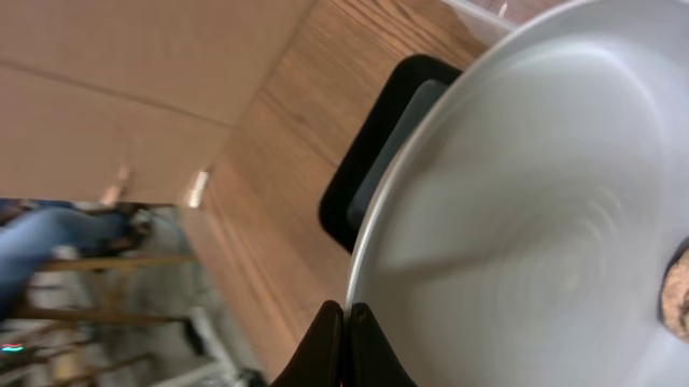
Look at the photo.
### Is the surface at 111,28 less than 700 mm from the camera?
Yes.

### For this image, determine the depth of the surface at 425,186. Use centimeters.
Estimated at 11.4 cm.

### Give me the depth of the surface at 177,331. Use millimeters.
Its depth is about 1915 mm.

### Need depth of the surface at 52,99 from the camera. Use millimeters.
The surface at 52,99 sits about 331 mm away.

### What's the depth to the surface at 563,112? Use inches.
It's about 4.9 in away.

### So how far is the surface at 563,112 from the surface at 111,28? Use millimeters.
That's roughly 376 mm.

